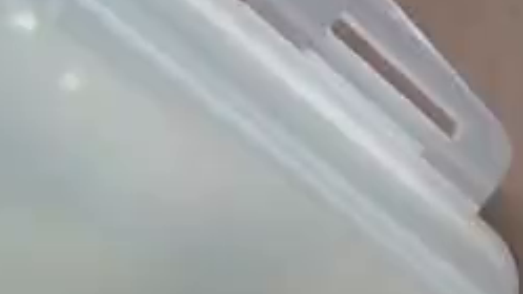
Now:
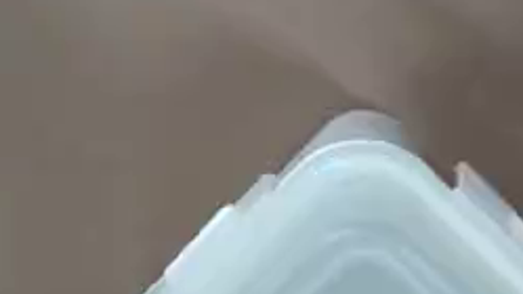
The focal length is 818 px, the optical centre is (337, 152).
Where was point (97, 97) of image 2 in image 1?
out of view
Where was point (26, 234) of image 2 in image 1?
out of view
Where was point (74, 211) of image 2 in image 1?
out of view
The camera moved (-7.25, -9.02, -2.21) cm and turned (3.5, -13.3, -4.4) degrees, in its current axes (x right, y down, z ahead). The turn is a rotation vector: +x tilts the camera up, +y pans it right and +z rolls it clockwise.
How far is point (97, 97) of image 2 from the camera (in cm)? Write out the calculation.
In image 1: out of view, so can't triangulate
Estimated depth ≈ 28.7 cm
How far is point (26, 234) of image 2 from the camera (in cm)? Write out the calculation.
In image 1: out of view, so can't triangulate
Estimated depth ≈ 29.8 cm
